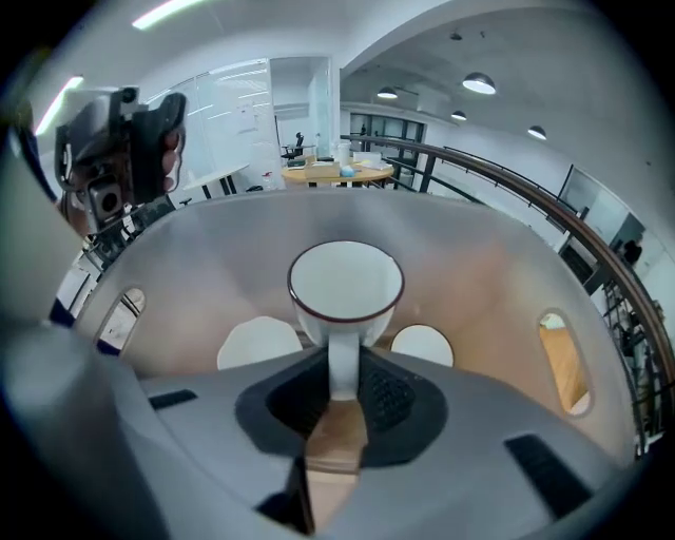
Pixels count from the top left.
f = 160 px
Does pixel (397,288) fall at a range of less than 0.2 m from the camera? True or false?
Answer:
True
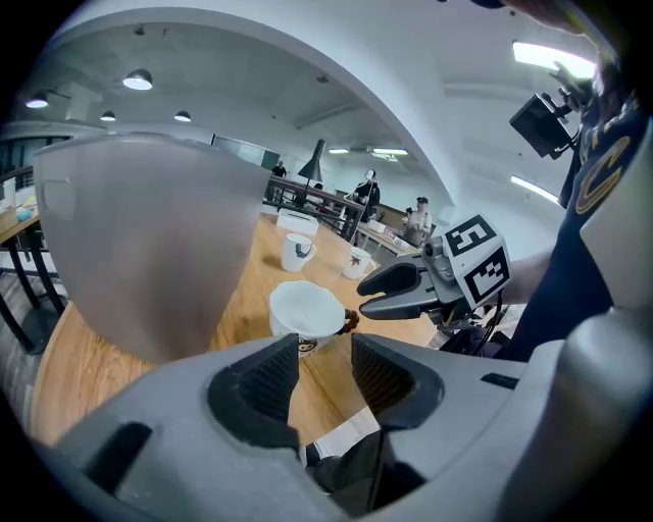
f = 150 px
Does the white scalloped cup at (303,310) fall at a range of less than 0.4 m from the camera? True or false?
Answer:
True
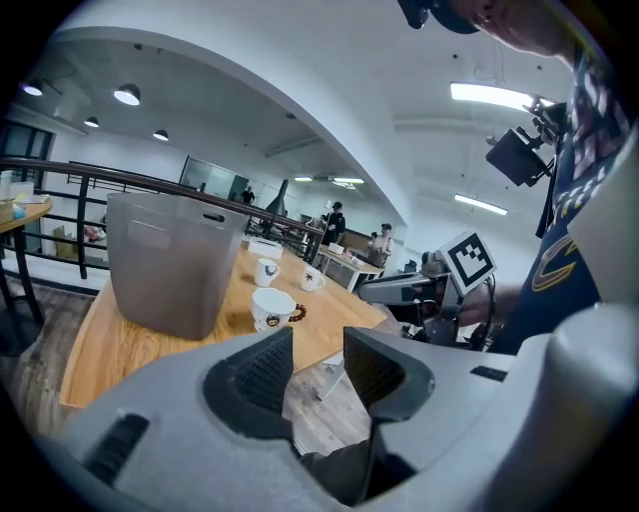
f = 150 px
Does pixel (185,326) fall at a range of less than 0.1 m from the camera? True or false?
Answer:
False
